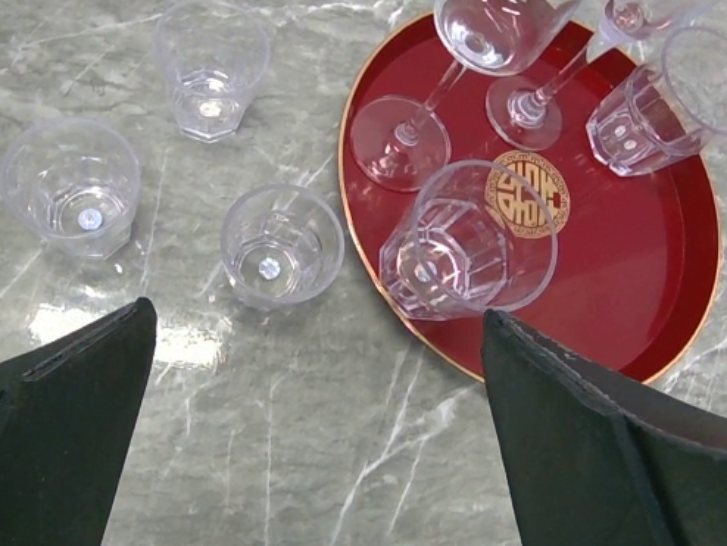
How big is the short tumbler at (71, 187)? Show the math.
True size ≈ 7.7 cm
Opposite edges: (0, 187), (139, 187)
Apparent size = 139 - 0 = 139 px
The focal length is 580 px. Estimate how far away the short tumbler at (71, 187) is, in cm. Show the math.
Distance = focal length × true size / apparent size = 580 × 7.7 / 139 = 32.1 cm
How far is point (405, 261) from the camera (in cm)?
32.3
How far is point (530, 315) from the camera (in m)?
0.398
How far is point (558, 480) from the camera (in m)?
0.095
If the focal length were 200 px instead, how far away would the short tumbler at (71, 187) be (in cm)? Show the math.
Distance = focal length × true size / apparent size = 200 × 7.7 / 139 = 11.1 cm
